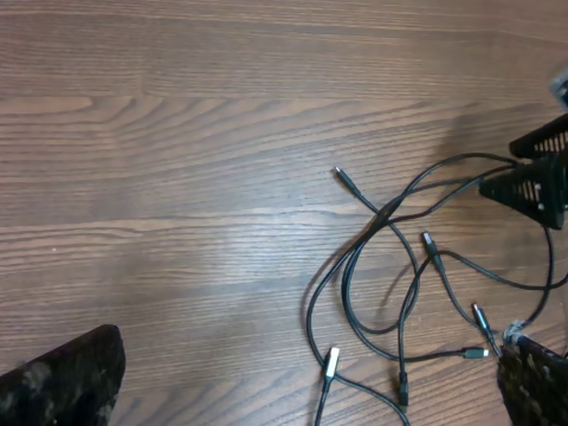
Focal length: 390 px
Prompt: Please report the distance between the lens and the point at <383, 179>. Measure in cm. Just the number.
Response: 42.9

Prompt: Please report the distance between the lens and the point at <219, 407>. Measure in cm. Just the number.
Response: 36.6

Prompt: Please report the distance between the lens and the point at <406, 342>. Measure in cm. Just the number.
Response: 40.5

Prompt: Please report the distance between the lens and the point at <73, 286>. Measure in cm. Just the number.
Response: 36.3

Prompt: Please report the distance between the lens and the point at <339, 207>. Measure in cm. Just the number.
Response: 41.5

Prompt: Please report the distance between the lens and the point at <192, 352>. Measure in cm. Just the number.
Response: 37.0

